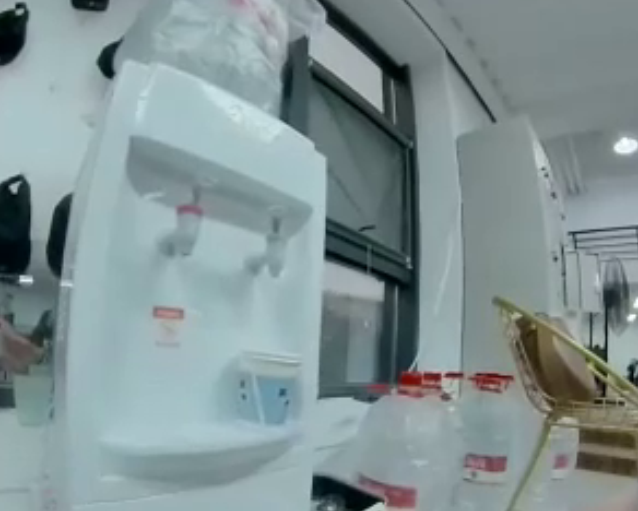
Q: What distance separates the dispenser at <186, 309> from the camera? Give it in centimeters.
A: 33.3
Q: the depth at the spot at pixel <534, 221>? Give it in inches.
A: 57.4
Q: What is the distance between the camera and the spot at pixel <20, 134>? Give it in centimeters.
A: 73.9
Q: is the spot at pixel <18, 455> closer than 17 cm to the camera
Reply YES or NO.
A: NO
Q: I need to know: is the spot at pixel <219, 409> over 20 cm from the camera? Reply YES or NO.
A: YES
